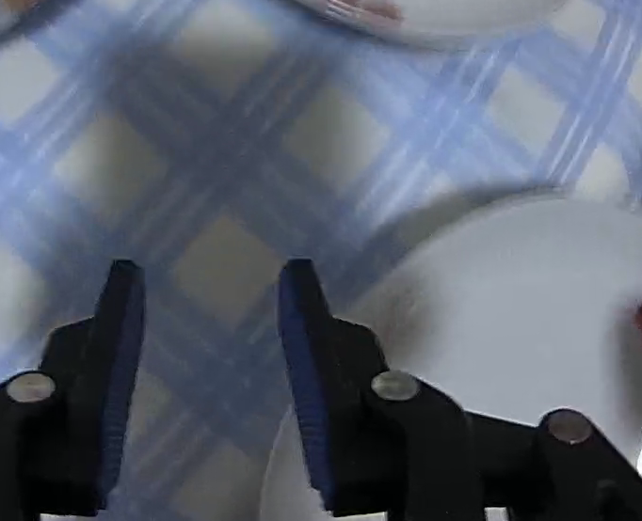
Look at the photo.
Of the surface at column 340, row 490 and the surface at column 192, row 434, the one nearer the lens is the surface at column 340, row 490.
Checking the surface at column 532, row 209 against the surface at column 579, row 191, the farther from the camera turns out to be the surface at column 579, row 191.
From the look of it, the surface at column 615, row 324 is 208 millimeters from the camera.
The surface at column 388, row 413 is at a depth of 79 millimeters.
As the crow flies, the surface at column 532, row 209 to the surface at column 340, row 490 is 131 millimeters.
The surface at column 388, row 413 and the surface at column 192, row 434 are 117 millimeters apart.
Measured from the camera, the surface at column 296, row 213 is 190 millimeters away.
